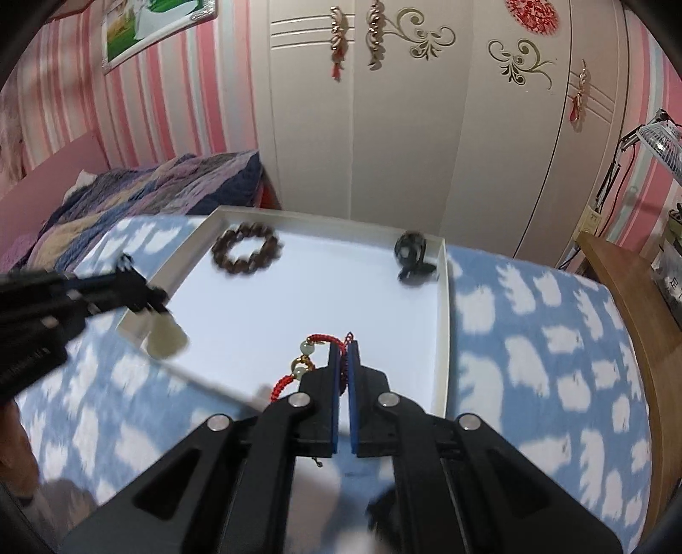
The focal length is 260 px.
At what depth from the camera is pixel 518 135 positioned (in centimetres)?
69.4

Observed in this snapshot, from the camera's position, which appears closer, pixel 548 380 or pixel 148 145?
pixel 548 380

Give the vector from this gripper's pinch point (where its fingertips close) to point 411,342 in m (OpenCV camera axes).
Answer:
(0.067, 0.024, 0.116)

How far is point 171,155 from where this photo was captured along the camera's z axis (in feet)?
5.29

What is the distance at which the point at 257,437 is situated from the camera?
0.06 metres

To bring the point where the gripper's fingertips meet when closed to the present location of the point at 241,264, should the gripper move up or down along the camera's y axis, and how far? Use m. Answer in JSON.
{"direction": "up", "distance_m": 0.056}

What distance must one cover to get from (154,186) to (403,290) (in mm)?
1351

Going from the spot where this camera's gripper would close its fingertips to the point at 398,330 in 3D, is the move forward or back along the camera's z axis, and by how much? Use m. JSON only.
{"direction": "forward", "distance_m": 0.126}

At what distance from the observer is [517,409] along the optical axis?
7.33 inches

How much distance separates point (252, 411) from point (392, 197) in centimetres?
97.8

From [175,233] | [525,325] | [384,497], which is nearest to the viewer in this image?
[384,497]

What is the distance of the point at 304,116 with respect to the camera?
32.99 inches

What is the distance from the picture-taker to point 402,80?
679 mm

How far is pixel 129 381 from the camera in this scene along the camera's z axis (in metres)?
0.20

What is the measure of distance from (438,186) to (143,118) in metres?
2.24

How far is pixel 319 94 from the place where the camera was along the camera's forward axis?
0.77 meters

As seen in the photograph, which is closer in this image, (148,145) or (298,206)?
(298,206)

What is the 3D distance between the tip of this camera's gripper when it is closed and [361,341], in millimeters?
121

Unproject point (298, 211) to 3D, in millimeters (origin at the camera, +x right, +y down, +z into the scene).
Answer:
(-196, -311, 1148)

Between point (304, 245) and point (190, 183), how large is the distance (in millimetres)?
1004

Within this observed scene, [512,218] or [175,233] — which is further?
[512,218]

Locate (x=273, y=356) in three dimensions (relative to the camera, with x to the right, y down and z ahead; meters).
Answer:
(-0.064, 0.072, 0.233)

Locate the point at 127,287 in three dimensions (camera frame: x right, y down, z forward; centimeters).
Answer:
(-11.7, 0.4, 10.8)

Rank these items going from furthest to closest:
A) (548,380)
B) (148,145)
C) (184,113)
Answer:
(148,145)
(184,113)
(548,380)

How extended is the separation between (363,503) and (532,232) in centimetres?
122.2

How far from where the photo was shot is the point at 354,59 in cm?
65.2

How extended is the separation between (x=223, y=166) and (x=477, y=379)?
53.25 inches
